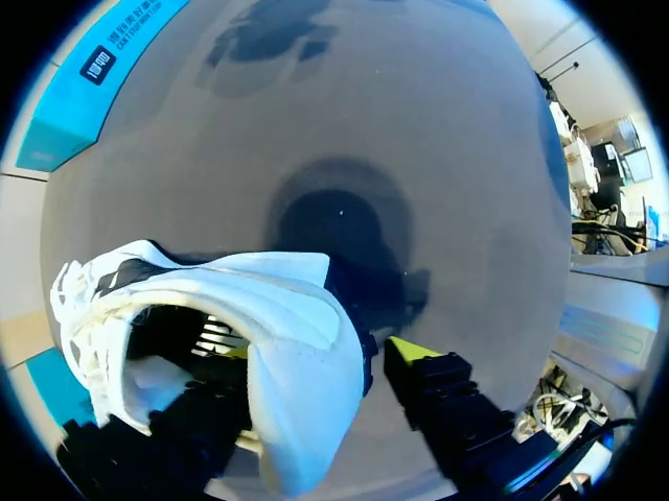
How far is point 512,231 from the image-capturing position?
15.3 cm

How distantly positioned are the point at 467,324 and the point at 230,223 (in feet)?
0.671

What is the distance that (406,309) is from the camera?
0.153 meters

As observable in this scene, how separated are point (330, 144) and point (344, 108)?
0.036m

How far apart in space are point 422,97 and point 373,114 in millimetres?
54

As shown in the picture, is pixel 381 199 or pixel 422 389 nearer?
pixel 422 389

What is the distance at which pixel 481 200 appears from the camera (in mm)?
150

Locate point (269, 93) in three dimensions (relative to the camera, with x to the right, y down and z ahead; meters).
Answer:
(-0.053, -0.134, 0.141)

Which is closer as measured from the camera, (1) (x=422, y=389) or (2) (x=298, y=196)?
(1) (x=422, y=389)

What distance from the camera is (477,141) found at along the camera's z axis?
0.483 ft

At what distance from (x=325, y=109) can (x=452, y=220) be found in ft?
0.426

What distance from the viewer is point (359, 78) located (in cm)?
14.2

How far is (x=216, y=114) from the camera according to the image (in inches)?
5.53

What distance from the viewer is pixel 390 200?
0.149m

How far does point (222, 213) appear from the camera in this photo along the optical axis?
5.74 inches

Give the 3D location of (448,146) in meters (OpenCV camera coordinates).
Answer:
(0.095, -0.089, 0.147)

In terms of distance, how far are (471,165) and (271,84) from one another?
183mm

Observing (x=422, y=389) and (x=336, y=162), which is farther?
(x=336, y=162)

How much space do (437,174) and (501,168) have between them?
0.257ft

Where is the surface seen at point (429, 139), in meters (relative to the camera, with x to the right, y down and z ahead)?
(0.077, -0.093, 0.147)

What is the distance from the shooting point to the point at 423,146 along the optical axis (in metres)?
0.147
